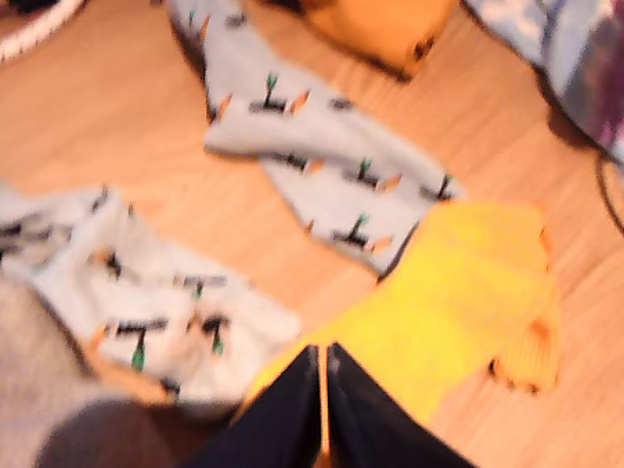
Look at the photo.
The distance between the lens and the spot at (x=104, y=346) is 25.0 centimetres.
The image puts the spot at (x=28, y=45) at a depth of 38.1 centimetres.
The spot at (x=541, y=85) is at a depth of 40.6 centimetres.
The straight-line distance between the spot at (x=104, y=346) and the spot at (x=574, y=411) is 21.0 centimetres.
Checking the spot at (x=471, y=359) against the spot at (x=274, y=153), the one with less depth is the spot at (x=471, y=359).
